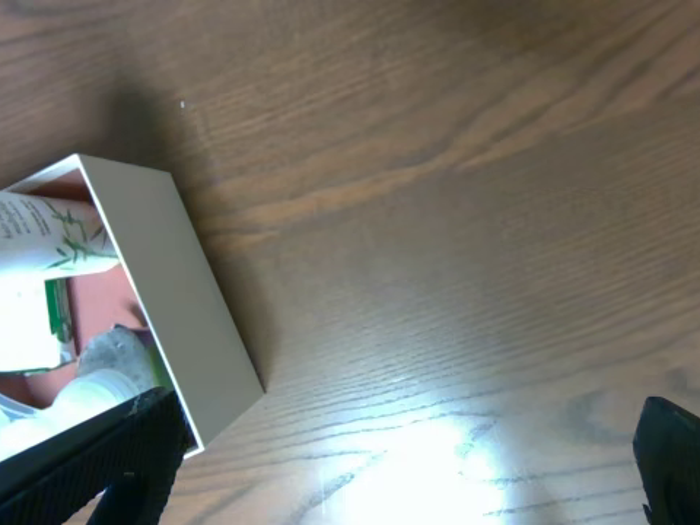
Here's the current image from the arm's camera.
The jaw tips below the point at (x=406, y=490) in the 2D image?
no
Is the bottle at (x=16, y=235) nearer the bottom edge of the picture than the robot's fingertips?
no
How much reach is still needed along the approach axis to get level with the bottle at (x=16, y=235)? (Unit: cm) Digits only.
16.3
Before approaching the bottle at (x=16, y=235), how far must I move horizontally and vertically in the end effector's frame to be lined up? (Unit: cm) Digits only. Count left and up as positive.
21.0, -2.2
